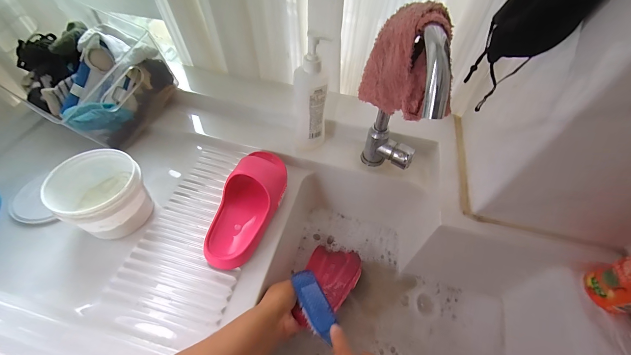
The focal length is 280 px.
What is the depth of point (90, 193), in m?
0.42
